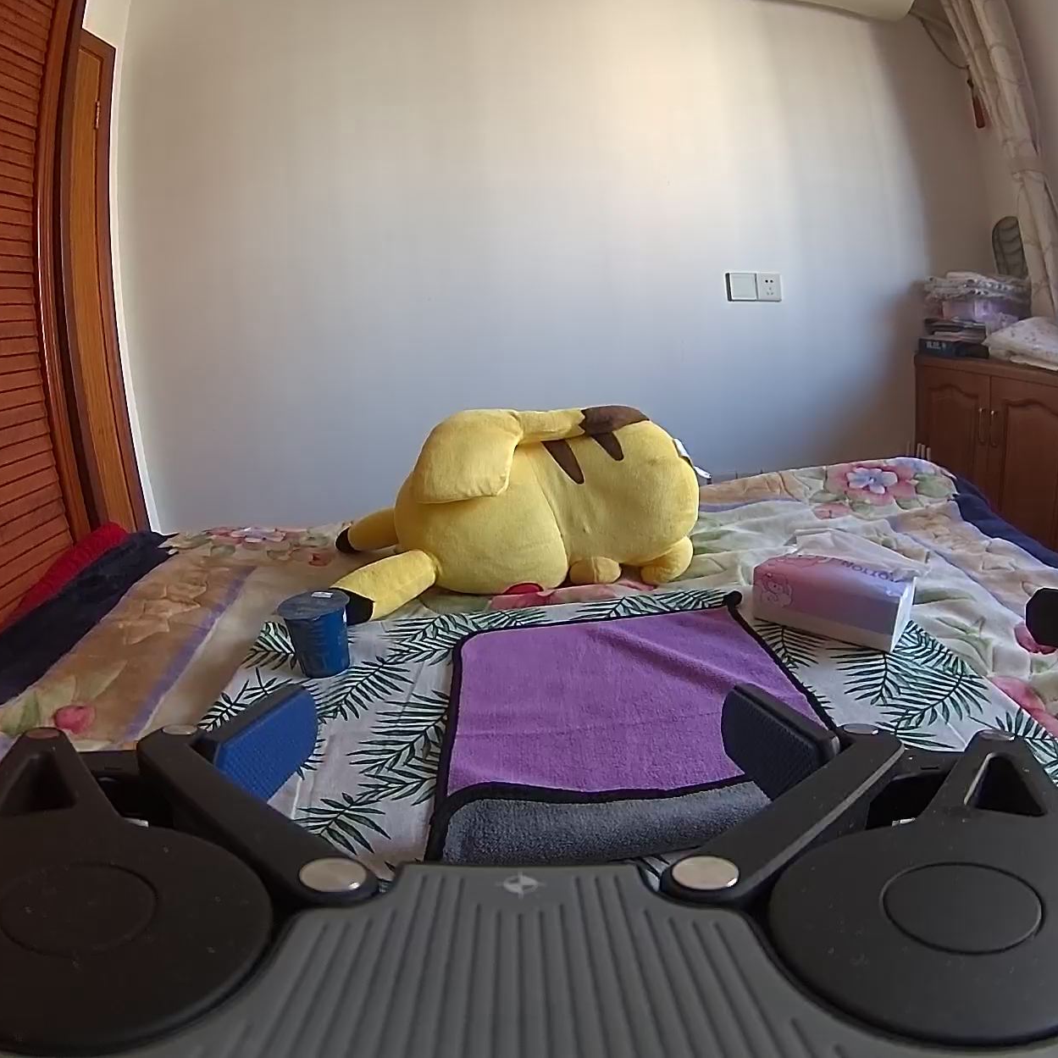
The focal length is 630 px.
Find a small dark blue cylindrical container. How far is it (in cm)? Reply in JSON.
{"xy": [317, 616], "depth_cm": 52.4}
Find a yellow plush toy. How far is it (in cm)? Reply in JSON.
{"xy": [506, 497], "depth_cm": 71.6}
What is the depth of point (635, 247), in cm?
155.7
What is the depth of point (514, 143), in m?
1.460
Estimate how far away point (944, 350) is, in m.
1.496
